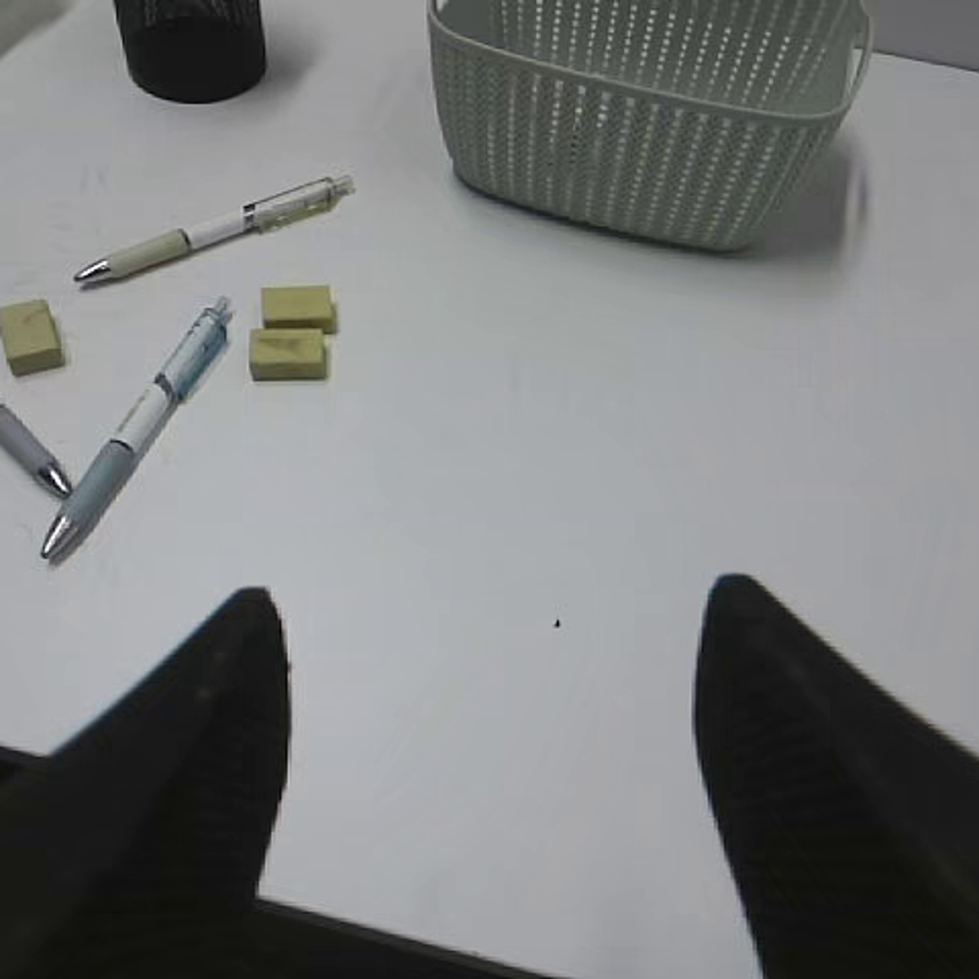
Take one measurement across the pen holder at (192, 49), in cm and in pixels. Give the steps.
True size ≈ 7.3 cm
Edge pixels: (125, 52), (264, 52)
Size in the image = 264 - 125 = 139 px
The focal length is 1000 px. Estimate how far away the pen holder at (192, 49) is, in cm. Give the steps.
Depth = focal length * true size / size in the image = 1000 * 7.3 / 139 = 52.5 cm
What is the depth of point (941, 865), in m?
0.066
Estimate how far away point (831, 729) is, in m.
0.086
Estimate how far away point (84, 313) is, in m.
0.450
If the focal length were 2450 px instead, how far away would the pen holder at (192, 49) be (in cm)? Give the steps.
Depth = focal length * true size / size in the image = 2450 * 7.3 / 139 = 128.7 cm
